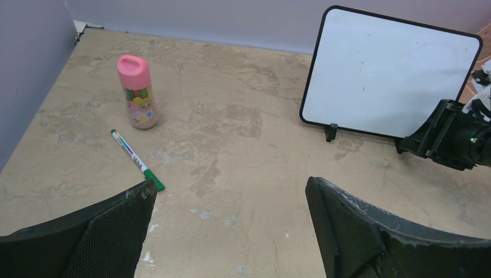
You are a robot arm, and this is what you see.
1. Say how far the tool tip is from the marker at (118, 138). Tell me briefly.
33.0cm, roughly.
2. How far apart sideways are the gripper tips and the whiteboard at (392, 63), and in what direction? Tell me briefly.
It's 27.0cm right.
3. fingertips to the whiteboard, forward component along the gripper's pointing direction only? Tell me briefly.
Roughly 32.6cm.
